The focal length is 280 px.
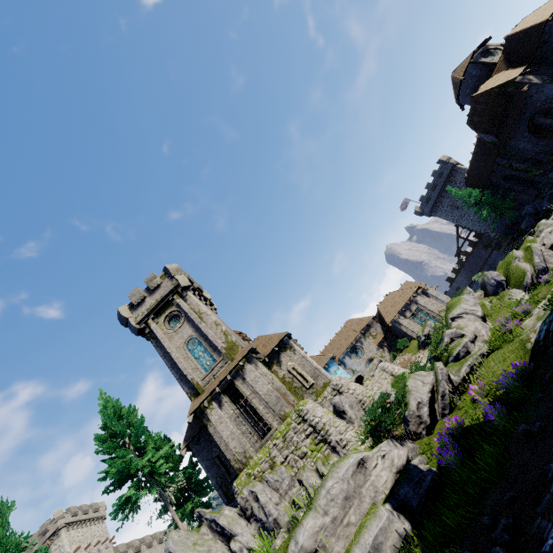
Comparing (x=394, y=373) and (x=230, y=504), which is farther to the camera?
(x=394, y=373)

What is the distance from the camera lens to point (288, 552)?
7268 millimetres

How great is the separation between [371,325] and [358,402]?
24.3 m

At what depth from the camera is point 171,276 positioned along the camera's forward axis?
29579mm

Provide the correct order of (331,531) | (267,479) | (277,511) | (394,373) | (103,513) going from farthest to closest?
(103,513), (394,373), (267,479), (277,511), (331,531)

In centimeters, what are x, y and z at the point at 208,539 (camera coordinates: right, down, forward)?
(-395, 1511, 1623)

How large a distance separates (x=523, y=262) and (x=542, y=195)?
12016 millimetres

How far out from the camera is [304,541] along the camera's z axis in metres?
7.36

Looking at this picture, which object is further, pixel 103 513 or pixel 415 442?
pixel 103 513

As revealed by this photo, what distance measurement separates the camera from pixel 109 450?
20.5 meters

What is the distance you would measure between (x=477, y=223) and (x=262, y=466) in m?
56.5

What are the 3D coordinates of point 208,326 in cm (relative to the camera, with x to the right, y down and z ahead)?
(-631, 459, 2602)

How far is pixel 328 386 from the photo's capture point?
74.1 feet

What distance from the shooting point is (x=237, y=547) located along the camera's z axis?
48.8 feet

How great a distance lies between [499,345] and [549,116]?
35.5 metres

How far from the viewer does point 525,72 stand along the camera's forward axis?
24929mm

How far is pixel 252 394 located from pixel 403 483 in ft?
47.9

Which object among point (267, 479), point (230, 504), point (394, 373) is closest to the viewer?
point (267, 479)

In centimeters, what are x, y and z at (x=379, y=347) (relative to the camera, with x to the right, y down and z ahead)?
(1454, 1011, 4022)

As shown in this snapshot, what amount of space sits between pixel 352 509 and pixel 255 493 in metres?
10.2

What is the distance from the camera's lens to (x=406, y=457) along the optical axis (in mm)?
9496

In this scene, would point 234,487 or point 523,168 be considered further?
point 523,168

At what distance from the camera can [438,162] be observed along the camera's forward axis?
183 feet
